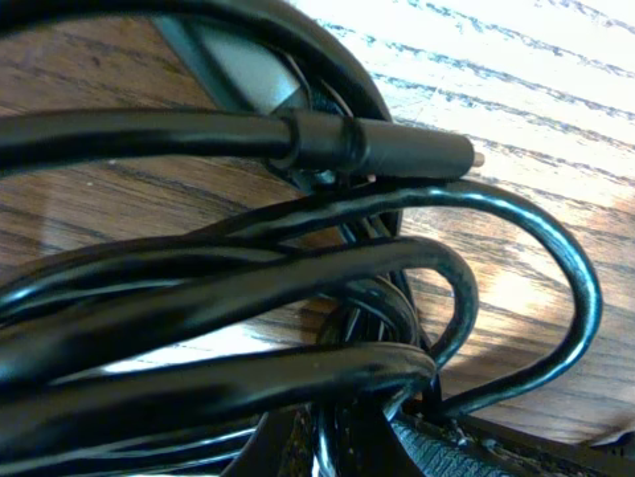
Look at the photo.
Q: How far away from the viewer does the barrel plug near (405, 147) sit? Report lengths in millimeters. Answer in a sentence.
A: It's about 62 millimeters away.
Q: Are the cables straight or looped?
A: The cables are looped and bunched together.
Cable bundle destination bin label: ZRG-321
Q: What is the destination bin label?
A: The destination bin label is ZRG-321.
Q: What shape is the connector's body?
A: The connector's body is cylindrical.
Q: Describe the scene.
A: Several glossy black cables are looped and bunched together on a surface with a wood-grain pattern. One cable ends in a dark cylindrical connector with a small tip. Bright light reflects off the surface, especially toward the upper right.
